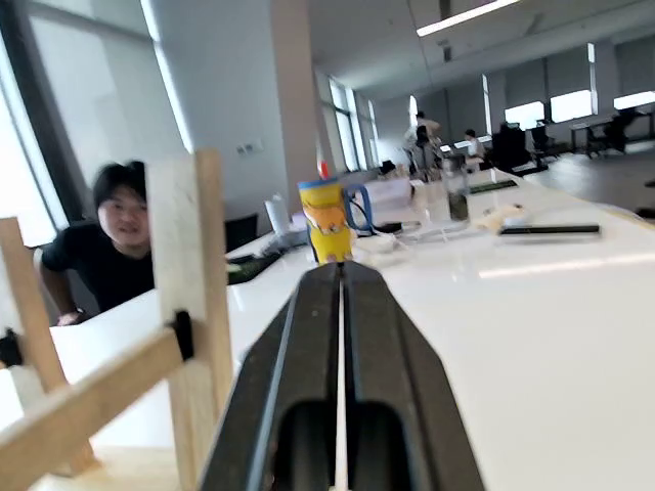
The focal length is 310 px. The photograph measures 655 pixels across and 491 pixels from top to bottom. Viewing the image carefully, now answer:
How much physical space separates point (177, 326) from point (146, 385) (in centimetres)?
2.9

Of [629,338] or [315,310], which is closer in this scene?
[315,310]

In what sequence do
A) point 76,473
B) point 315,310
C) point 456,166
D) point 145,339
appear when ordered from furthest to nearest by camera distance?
point 456,166 → point 76,473 → point 145,339 → point 315,310

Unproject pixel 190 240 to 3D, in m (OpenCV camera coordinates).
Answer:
(-0.072, -0.010, 0.158)

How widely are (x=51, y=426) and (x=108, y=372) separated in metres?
0.025

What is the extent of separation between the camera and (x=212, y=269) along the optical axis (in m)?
0.163

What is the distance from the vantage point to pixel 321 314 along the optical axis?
69 millimetres

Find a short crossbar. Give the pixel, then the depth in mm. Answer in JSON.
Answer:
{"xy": [91, 394], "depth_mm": 128}

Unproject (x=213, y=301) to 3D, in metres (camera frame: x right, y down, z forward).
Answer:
(-0.063, 0.022, 0.165)

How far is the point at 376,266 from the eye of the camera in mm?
630

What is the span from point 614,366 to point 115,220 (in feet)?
3.676

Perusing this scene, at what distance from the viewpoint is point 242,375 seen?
60 millimetres

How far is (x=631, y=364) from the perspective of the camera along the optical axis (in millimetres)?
235

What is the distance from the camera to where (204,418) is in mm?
174

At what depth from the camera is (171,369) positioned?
0.158m

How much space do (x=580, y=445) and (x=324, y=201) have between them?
48.2cm

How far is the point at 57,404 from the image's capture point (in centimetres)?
11.9

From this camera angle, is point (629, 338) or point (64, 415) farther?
point (629, 338)
